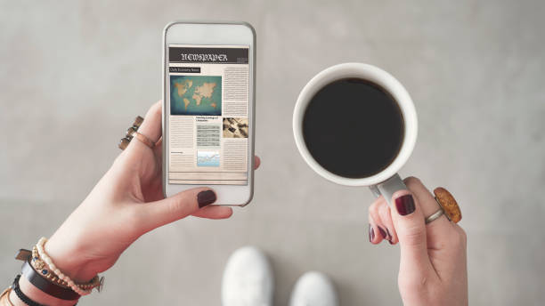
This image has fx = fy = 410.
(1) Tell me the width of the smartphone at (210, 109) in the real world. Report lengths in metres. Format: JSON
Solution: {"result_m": 0.072}
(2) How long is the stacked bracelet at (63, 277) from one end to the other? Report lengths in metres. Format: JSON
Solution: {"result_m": 0.061}
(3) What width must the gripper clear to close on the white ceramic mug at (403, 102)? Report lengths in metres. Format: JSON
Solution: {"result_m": 0.096}
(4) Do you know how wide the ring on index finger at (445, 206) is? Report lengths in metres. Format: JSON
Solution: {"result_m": 0.027}
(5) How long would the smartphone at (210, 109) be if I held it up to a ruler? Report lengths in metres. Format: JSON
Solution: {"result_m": 0.147}
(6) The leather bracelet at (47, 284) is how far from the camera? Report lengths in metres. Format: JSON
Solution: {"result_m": 0.322}
